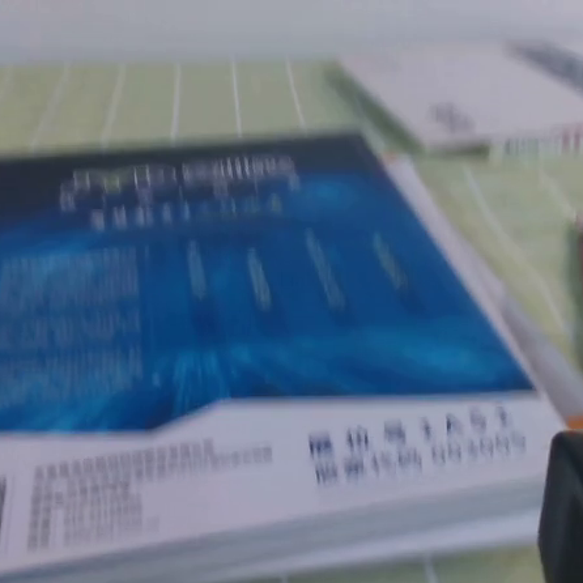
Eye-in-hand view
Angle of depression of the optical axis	33 deg
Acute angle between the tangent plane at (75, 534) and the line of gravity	87 deg
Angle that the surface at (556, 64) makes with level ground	0 deg
